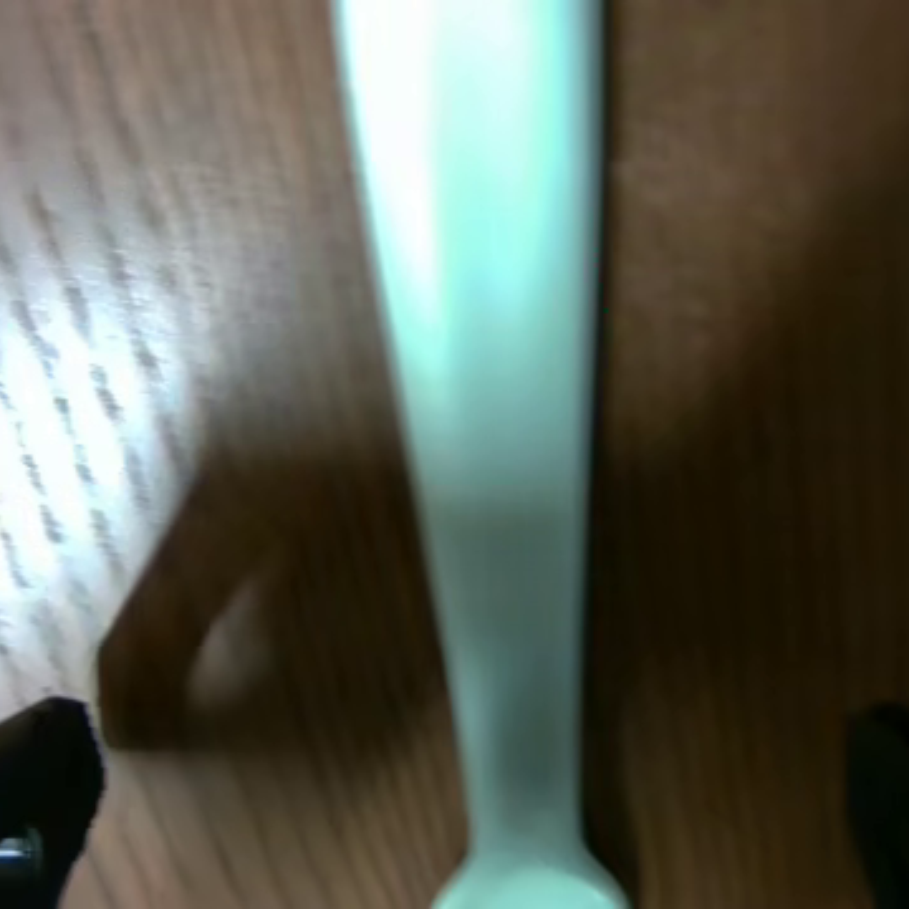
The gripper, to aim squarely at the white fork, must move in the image up.
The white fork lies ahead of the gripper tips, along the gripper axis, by 13 millimetres.
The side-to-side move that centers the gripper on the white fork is 2 millimetres to the right.
